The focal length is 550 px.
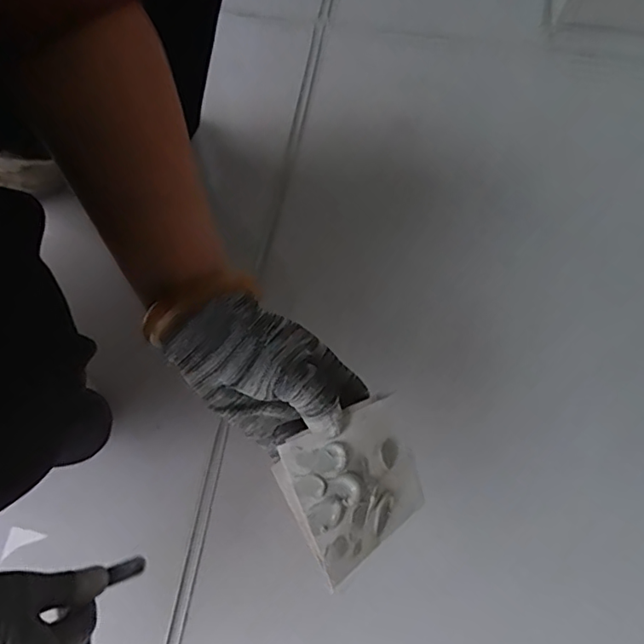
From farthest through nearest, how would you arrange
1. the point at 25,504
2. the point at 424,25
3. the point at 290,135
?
the point at 424,25 → the point at 290,135 → the point at 25,504

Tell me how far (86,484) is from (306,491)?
0.986ft

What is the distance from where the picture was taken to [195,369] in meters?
0.313

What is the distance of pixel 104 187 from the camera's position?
0.332 meters

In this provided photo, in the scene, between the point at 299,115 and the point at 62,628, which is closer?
the point at 62,628

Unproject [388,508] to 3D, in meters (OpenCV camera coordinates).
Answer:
(0.041, 0.115, 0.340)

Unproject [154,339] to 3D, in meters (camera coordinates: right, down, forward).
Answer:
(-0.099, 0.010, 0.327)

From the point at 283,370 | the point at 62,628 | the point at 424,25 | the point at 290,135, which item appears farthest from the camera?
the point at 424,25

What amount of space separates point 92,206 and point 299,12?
563 millimetres

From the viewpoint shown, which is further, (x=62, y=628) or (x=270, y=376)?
(x=62, y=628)

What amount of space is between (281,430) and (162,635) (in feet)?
0.920

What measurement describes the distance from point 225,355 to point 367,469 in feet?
0.361

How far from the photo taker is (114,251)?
1.092 feet

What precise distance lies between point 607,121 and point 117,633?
0.831 m

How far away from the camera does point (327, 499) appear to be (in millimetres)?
314

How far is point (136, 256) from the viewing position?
32.9 cm

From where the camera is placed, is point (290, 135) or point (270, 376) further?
point (290, 135)

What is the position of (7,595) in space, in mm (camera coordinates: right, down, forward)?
(-193, 168, 338)

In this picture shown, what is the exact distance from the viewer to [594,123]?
2.526 feet

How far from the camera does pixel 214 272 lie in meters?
0.315

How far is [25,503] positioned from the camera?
49.7 cm

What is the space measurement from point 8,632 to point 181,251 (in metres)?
0.247

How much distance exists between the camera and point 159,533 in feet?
1.703
